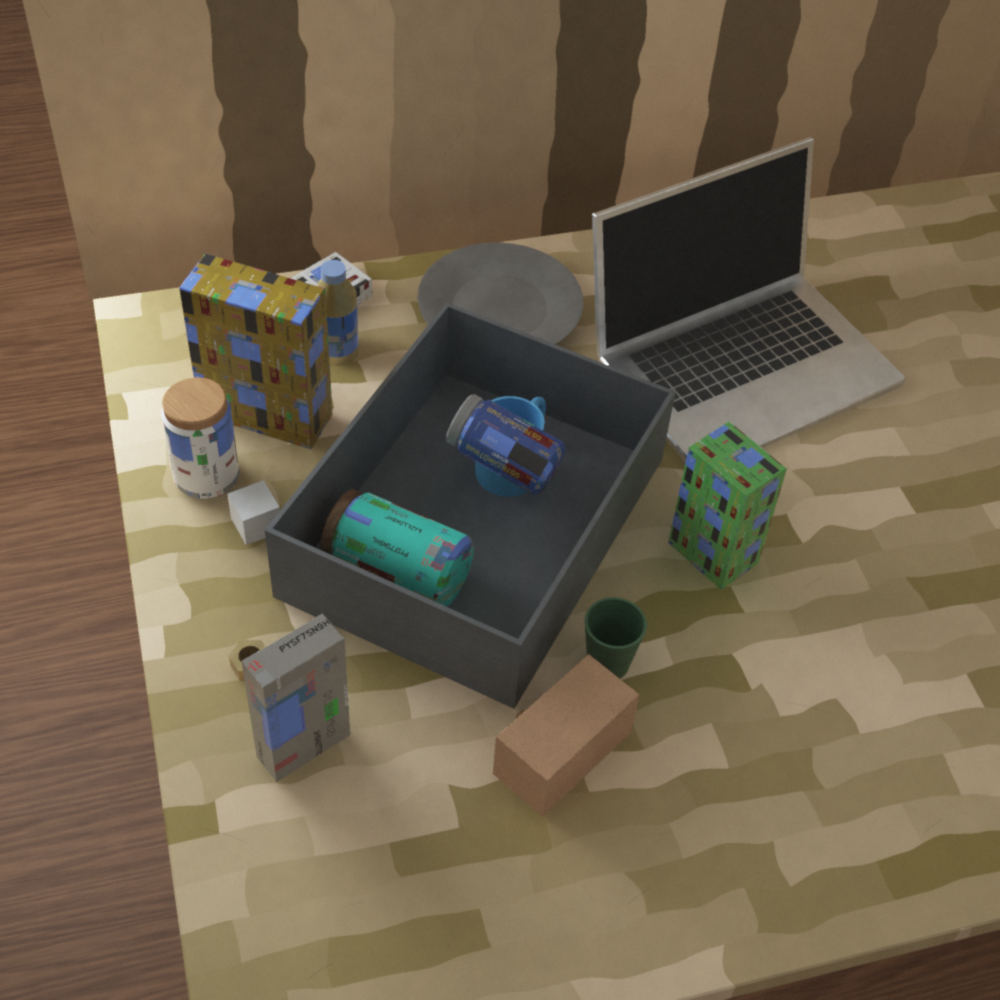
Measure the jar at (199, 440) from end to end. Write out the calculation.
Physical size ≈ 14.4 cm
Opposite edges: (191, 378), (208, 497)
Size in pixels = sqrt((208 - 191)^2 + (497 - 378)^2) = 120 px
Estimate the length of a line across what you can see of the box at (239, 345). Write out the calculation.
Physical size ≈ 17.0 cm
Opposite edges: (186, 330), (329, 372)
Size in pixels = sqrt((329 - 186)^2 + (372 - 330)^2) = 149 px
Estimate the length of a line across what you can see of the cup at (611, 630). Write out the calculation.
Physical size ≈ 7.3 cm
Opposite edges: (598, 660), (626, 600)
Size in pixels = sqrt((626 - 598)^2 + (660 - 600)^2) = 66 px
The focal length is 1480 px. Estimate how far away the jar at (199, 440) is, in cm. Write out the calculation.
Depth = focal length * physical size / size in pixels = 1480 * 14.4 / 120 = 177.6 cm
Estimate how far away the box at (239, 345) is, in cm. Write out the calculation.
Depth = focal length * physical size / size in pixels = 1480 * 17.0 / 149 = 168.9 cm
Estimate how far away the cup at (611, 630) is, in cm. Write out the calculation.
Depth = focal length * physical size / size in pixels = 1480 * 7.3 / 66 = 163.7 cm
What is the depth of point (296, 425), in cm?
175.6
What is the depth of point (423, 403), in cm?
183.1
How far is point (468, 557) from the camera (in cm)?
162.7
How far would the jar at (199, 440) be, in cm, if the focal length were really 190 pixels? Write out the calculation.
Depth = focal length * physical size / size in pixels = 190 * 14.4 / 120 = 22.8 cm
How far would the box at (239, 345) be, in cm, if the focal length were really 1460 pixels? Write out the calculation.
Depth = focal length * physical size / size in pixels = 1460 * 17.0 / 149 = 166.6 cm
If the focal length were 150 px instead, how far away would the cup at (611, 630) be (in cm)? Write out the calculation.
Depth = focal length * physical size / size in pixels = 150 * 7.3 / 66 = 16.6 cm
